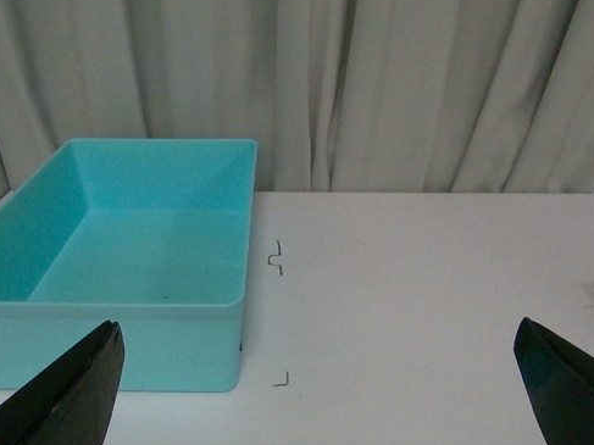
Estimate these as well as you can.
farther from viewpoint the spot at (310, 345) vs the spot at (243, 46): The spot at (243, 46)
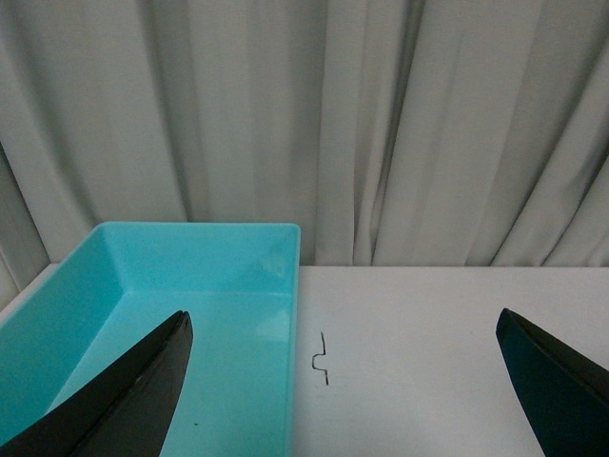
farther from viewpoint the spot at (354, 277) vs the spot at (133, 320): The spot at (354, 277)
